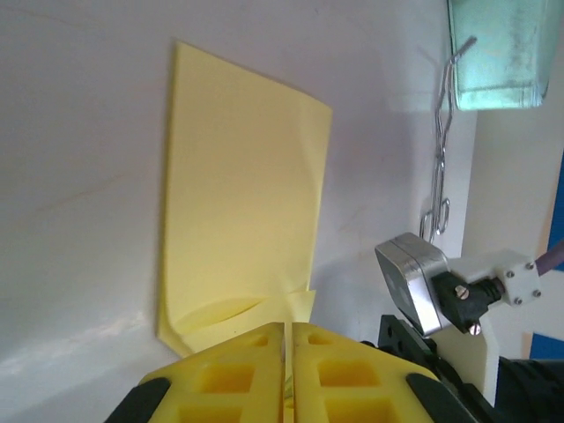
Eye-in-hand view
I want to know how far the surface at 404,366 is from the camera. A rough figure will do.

That's 7 centimetres.

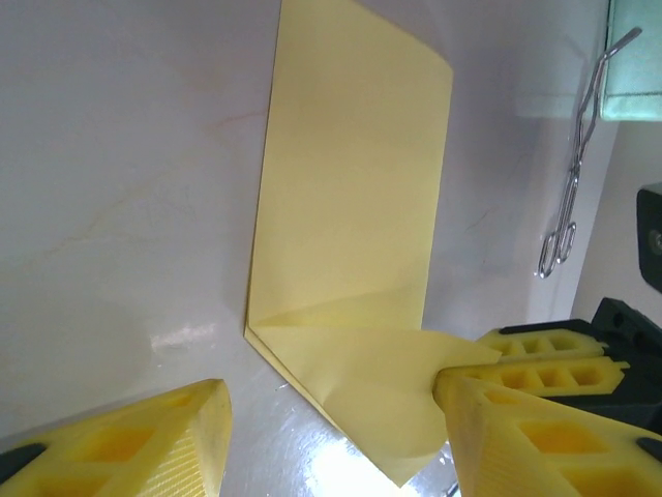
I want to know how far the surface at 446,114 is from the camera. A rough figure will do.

That's 18 centimetres.

